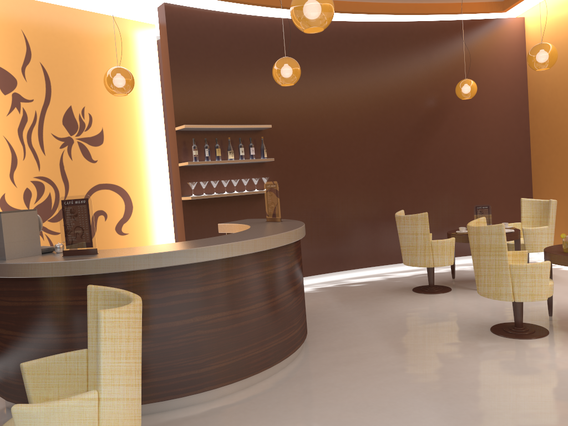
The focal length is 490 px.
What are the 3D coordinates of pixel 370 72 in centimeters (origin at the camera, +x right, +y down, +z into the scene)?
(130, -212, 741)

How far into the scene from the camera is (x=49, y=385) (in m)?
2.57

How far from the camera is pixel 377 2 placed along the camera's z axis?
23.5ft

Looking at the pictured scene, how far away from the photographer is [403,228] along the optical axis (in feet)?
19.7

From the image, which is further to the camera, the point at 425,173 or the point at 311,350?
the point at 425,173

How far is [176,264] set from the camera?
10.7 ft

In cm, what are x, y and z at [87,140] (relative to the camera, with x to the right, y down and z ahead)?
(-243, -90, 607)

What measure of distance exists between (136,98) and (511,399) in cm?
555

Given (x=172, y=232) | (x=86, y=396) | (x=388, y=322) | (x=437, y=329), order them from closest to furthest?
(x=86, y=396)
(x=437, y=329)
(x=388, y=322)
(x=172, y=232)

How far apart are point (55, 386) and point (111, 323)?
0.81 meters

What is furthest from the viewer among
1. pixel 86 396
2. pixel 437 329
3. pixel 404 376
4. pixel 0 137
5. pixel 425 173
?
pixel 425 173

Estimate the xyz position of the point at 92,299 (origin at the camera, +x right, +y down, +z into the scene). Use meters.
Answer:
(-1.04, 0.47, 2.66)

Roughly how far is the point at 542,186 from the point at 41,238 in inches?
281

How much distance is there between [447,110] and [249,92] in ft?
10.4

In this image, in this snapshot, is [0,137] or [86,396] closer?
[86,396]

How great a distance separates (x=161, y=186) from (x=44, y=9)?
253cm

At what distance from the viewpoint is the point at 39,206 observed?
5.65m

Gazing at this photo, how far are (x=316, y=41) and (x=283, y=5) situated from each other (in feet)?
2.51

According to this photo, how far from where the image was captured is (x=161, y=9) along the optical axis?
6.08 meters

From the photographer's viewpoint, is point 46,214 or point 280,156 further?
point 280,156

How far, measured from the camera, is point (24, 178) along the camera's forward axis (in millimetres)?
5539

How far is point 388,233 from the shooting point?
7592 millimetres

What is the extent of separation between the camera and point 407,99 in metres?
7.56
